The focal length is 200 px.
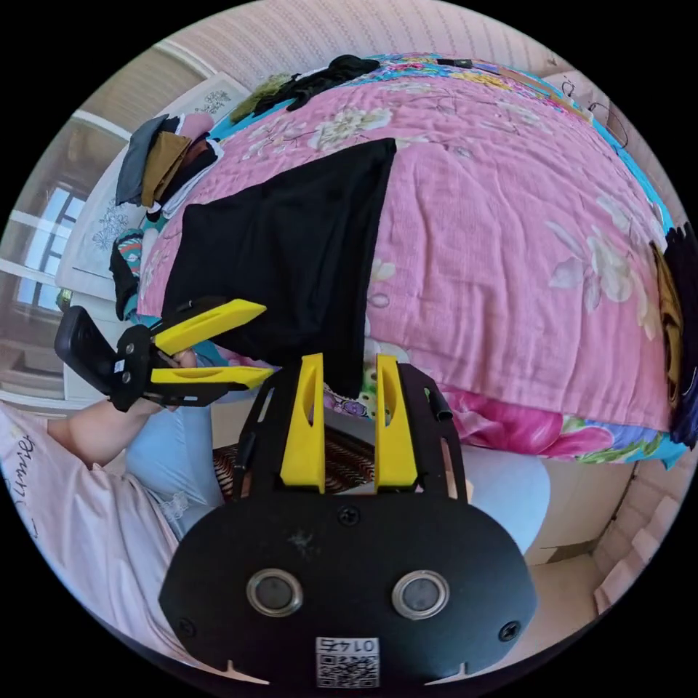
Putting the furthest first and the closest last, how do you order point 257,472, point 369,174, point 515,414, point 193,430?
point 193,430
point 369,174
point 515,414
point 257,472

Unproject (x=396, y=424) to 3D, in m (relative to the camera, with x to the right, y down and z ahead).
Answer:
(0.018, 0.027, 0.075)

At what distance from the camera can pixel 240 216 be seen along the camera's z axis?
10.60 inches

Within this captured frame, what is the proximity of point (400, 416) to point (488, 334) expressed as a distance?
0.132 meters

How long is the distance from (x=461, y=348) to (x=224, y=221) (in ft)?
1.385

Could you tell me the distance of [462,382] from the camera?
171mm

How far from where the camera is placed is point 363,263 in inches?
7.18

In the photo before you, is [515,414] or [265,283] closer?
[515,414]

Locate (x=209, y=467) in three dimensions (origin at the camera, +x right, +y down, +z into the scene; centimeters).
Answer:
(-28.8, 23.1, 32.4)

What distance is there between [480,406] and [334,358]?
0.157 meters

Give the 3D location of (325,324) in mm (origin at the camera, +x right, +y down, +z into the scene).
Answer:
(-26, -33, 214)

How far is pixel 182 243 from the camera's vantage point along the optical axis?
0.329m

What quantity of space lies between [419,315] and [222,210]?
1.362 feet

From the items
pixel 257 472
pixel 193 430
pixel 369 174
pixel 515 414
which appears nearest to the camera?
pixel 257 472

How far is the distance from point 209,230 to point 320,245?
289 mm

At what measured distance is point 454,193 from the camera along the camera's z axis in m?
0.168

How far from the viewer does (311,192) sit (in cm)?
21.0

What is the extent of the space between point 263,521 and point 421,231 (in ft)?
0.793

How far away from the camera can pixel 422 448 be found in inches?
2.59

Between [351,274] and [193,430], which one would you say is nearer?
[351,274]

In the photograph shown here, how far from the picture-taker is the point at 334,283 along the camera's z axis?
204 mm

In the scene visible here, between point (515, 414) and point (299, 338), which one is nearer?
point (515, 414)

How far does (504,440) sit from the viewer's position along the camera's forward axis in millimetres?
170
